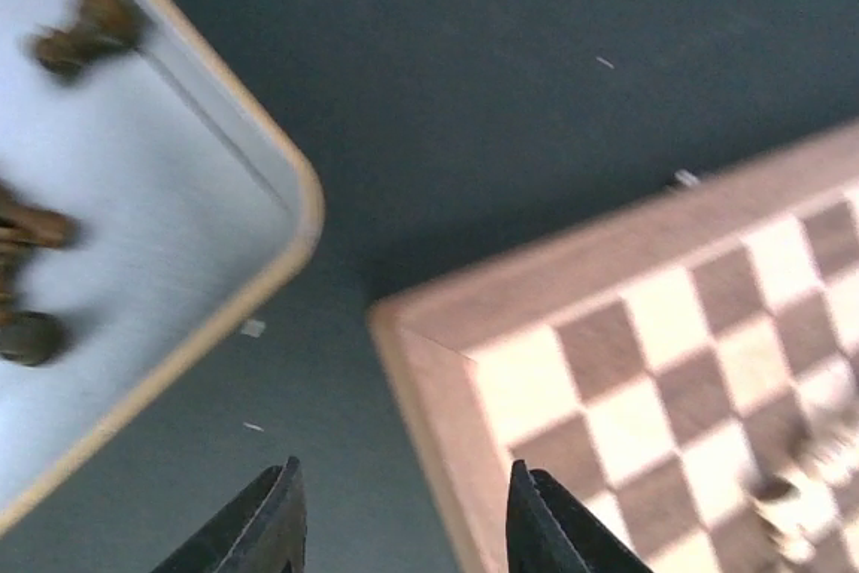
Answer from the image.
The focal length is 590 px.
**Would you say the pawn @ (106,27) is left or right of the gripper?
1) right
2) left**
2

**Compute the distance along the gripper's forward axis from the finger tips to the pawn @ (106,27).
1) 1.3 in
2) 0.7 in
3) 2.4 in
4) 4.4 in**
4

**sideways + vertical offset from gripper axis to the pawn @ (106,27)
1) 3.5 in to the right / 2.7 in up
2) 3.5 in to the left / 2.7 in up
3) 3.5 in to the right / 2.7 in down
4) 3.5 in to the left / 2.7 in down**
2

